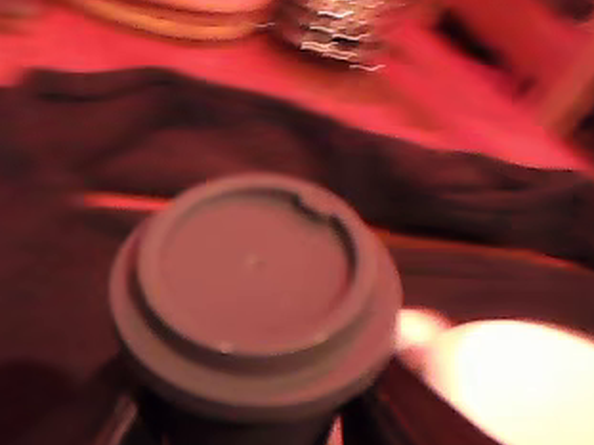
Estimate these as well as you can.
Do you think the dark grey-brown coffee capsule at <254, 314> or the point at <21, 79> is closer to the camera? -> the dark grey-brown coffee capsule at <254, 314>
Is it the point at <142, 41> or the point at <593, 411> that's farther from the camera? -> the point at <142, 41>
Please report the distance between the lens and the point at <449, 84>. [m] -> approximately 0.668 meters
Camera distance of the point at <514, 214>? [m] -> approximately 0.437 meters
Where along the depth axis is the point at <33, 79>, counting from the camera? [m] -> approximately 0.312 meters
